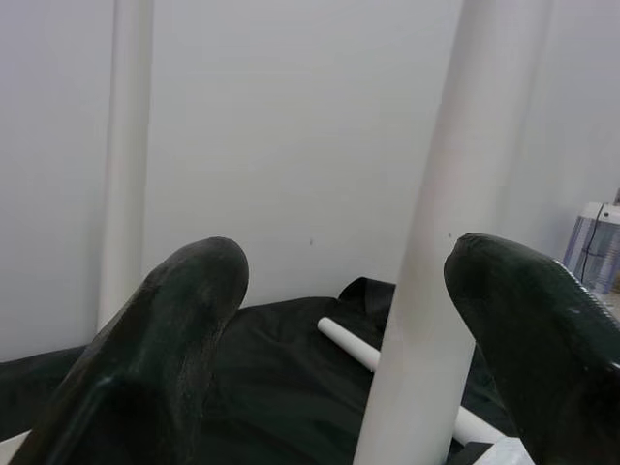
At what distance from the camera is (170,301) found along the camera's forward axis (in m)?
0.065

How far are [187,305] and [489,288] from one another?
5.9 cm

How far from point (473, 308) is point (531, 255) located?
1.7cm

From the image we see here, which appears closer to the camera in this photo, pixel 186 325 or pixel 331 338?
pixel 186 325

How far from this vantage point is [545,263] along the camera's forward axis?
7.3 centimetres

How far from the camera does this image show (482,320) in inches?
3.20

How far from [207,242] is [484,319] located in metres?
0.063

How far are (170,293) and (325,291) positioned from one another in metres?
0.652

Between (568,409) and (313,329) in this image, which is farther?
(313,329)

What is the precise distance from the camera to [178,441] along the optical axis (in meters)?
0.061

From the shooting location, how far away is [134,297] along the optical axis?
65mm

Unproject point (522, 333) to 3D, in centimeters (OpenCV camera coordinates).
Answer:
(3.6, 1.7, 6.8)

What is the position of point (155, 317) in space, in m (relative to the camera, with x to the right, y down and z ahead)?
(-0.025, 0.013, 0.061)

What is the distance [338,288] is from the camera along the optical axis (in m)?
0.725

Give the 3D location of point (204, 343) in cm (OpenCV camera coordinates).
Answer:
(-2.0, 1.9, 6.9)

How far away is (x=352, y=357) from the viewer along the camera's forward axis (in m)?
0.587

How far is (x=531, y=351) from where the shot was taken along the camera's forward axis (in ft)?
0.216

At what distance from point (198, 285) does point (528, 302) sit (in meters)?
0.059

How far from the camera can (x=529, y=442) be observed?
0.066 metres
